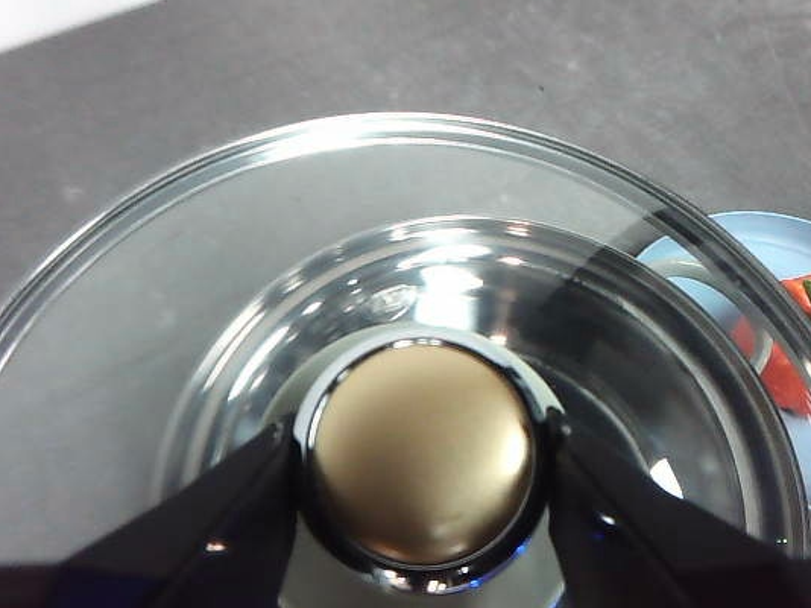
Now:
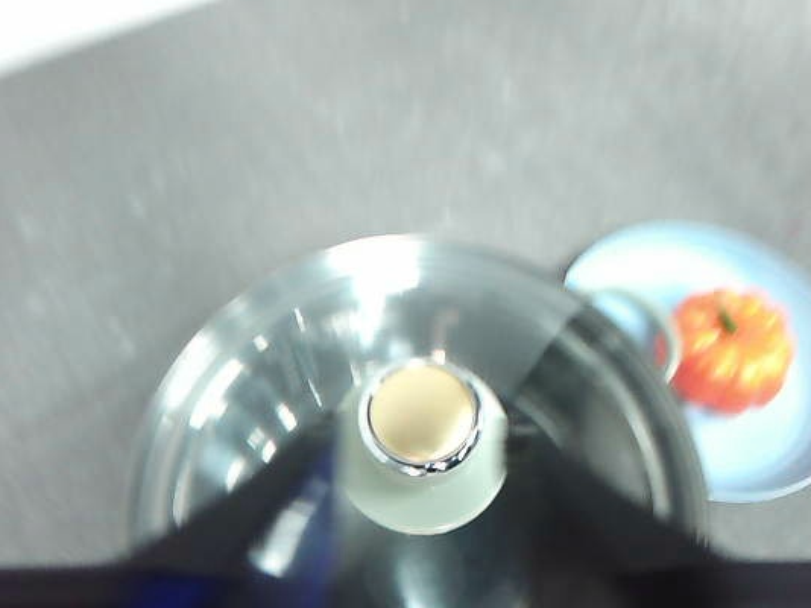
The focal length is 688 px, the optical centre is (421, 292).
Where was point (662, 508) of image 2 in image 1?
[759, 515]
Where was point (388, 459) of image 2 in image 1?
moved
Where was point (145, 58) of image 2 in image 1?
[195, 24]
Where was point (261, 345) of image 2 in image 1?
[311, 315]
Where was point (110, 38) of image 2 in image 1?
[160, 4]
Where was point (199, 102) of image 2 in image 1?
[249, 70]
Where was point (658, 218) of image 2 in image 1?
[736, 202]
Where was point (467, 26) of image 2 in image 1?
out of view
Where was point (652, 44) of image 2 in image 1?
[730, 20]
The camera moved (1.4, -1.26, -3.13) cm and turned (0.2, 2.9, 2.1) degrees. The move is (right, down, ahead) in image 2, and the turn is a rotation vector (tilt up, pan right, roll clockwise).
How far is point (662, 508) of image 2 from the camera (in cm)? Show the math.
Same point in image 1: (759, 515)
Lens distortion: small
Without the rotation = (759, 515) rotated by (-0.2, -2.9, -2.1) degrees = (725, 501)
Disparity in x = 725 - 662 = 63 px
Pixels from centre = 725 - 421 = 304 px
Depth = (focal length × move right - pixels from centre × move ahead) / disparity = (688 × 1.4 - 304 × (-3.13)) / 63 = (963.2 - (-951.52)) / 63 = 1914.72 / 63 = 30.4 cm
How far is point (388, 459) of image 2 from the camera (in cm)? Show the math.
Same point in image 1: it moved, so can't triangulate
Estimated depth ≈ 23.8 cm
